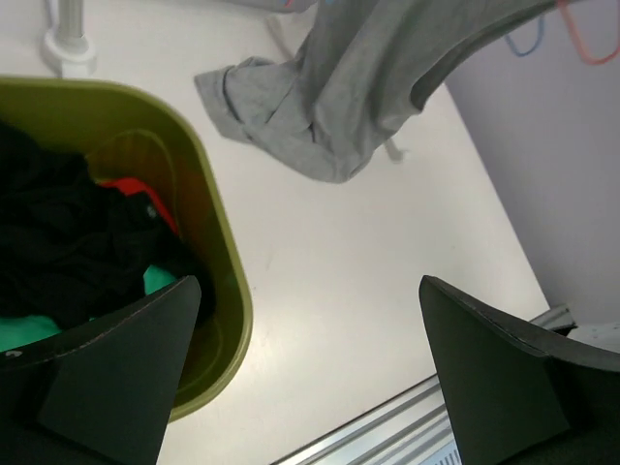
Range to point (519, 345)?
Approximately 8.0 cm
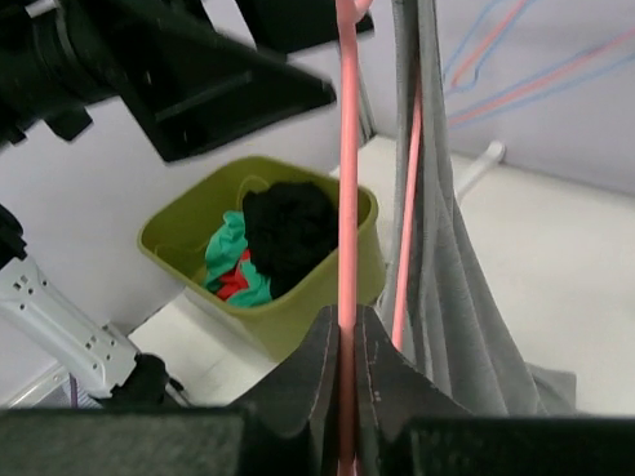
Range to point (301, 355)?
Approximately 10.2 cm
